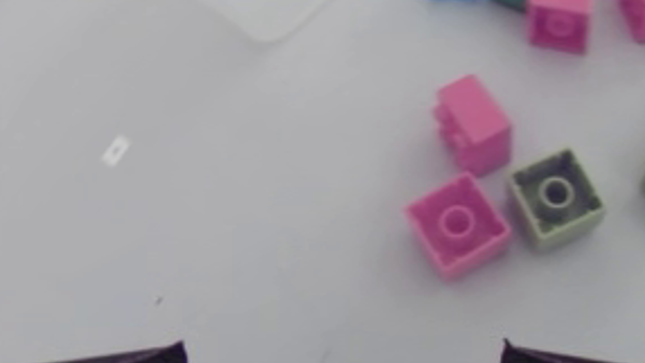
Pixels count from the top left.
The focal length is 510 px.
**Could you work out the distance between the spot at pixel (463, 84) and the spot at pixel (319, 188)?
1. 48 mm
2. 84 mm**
2. 84 mm

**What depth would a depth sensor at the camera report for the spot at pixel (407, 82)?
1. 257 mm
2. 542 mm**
1. 257 mm

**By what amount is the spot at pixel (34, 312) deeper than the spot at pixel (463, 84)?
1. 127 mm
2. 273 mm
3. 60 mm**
3. 60 mm

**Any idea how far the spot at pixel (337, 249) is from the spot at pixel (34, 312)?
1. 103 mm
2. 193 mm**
2. 193 mm

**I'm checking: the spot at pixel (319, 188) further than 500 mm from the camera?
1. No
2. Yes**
1. No

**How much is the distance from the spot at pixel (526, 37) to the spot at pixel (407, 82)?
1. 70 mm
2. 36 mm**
1. 70 mm

